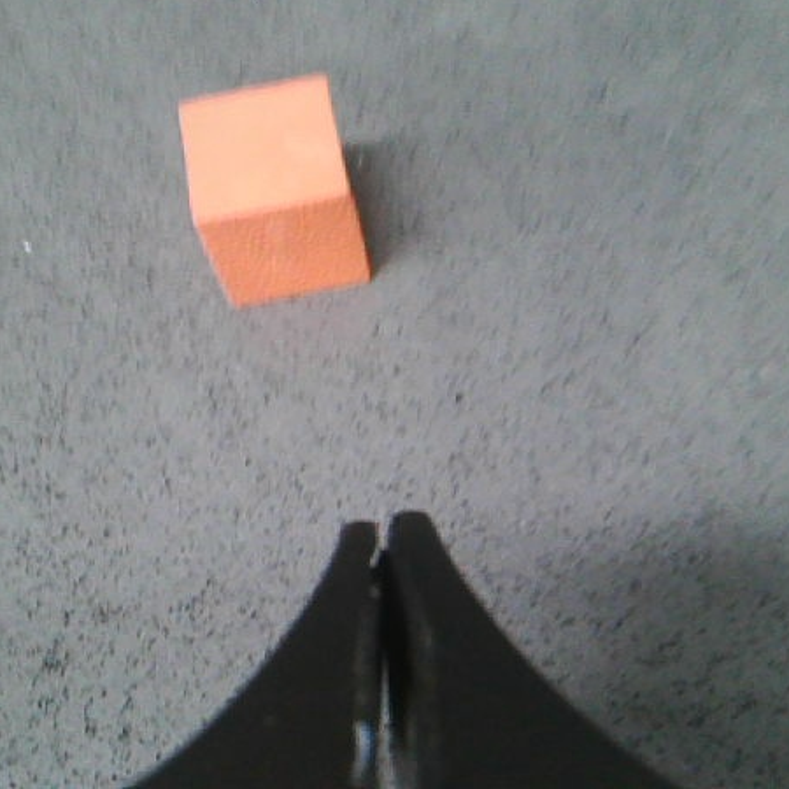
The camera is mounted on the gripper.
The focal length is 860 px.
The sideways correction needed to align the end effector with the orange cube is 44 mm left.
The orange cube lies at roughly 313 mm from the camera.
